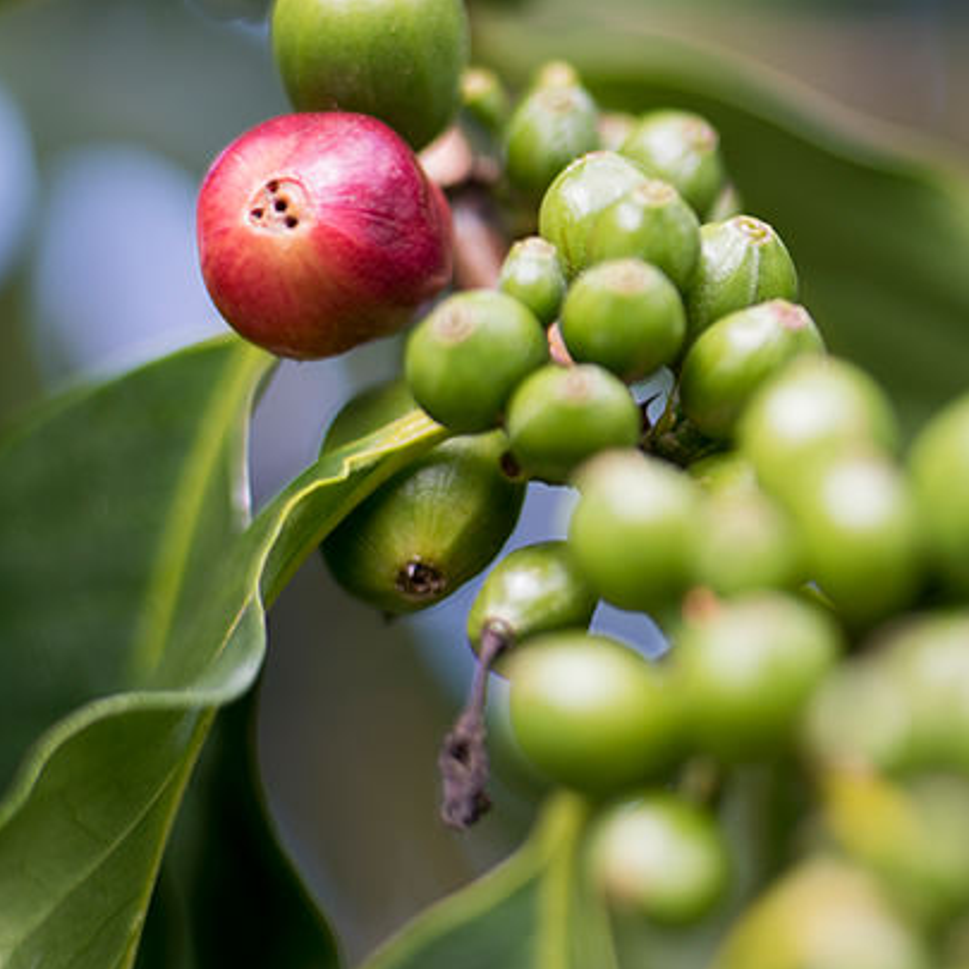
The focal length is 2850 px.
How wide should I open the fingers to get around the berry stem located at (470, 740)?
2 mm
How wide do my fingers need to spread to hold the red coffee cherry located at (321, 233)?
14 mm
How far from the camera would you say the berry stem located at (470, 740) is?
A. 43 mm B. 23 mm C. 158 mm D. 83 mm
C
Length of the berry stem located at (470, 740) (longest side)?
12 mm
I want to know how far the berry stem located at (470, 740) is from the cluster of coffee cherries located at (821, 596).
26 mm
